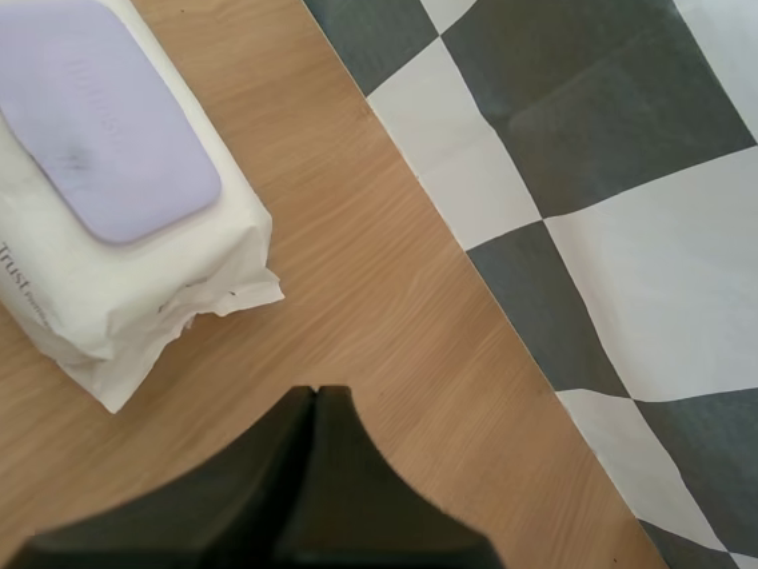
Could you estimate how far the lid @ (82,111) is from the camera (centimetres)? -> The lid @ (82,111) sits about 21.4 centimetres away.
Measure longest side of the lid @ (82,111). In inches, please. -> 4.3 inches.
